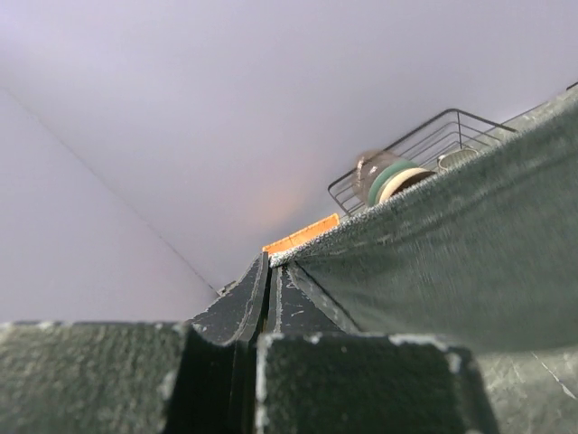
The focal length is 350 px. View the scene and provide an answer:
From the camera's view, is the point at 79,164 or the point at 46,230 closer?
the point at 46,230

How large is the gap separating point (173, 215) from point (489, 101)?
0.881 meters

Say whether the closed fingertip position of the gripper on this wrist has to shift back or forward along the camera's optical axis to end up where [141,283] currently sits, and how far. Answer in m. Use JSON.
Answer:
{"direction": "forward", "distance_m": 0.547}

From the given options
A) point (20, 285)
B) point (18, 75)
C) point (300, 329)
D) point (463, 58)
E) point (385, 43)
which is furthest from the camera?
point (463, 58)

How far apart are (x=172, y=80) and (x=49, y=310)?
0.495m

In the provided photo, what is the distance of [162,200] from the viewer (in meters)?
0.860

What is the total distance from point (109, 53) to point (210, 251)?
1.720 feet

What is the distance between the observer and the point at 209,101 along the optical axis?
0.769 m

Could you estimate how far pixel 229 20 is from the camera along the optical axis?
0.699 metres

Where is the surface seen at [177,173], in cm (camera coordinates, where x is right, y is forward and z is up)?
(-26.0, 83.4, 10.9)

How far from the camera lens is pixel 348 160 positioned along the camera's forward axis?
3.053ft

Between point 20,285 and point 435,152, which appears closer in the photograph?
point 20,285

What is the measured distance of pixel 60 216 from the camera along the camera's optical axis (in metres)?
0.587

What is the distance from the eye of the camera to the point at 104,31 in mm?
660

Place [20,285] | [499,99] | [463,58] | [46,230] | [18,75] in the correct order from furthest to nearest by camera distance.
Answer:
[499,99] → [463,58] → [18,75] → [46,230] → [20,285]

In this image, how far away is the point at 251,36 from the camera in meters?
0.723

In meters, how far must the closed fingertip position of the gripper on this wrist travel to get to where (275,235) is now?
0.855

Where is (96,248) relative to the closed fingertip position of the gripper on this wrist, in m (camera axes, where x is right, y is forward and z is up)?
(-0.336, 0.477, -0.034)

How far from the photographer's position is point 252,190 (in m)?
0.909

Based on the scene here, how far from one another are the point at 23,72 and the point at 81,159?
0.612 ft

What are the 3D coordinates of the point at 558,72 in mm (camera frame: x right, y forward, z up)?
(715, 923, 386)

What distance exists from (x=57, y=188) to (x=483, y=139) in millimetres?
1016

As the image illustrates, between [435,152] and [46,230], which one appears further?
[435,152]

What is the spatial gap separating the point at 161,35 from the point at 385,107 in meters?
0.531

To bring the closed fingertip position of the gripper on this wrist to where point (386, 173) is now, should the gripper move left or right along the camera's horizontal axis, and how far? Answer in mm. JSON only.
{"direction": "right", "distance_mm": 237}

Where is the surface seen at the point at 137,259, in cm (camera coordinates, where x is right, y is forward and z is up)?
(-31.4, 73.7, -8.5)

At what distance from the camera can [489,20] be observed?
2.669 feet
